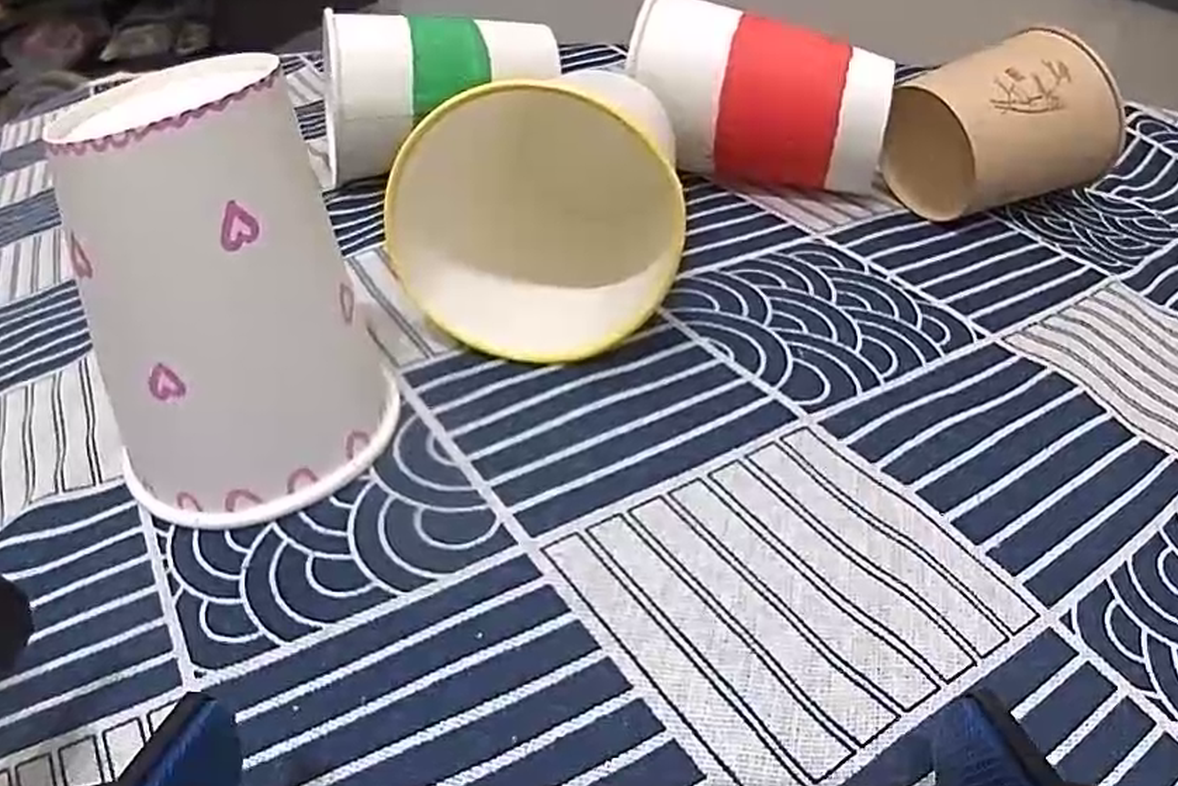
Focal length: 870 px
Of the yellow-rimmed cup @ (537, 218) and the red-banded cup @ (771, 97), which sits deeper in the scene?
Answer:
The red-banded cup, it's more distant.
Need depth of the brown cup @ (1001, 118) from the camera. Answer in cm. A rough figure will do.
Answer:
25 cm from the camera.
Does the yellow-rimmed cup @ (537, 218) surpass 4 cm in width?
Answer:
yes
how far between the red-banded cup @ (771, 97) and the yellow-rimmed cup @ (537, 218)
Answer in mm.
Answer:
Just about 113 mm.
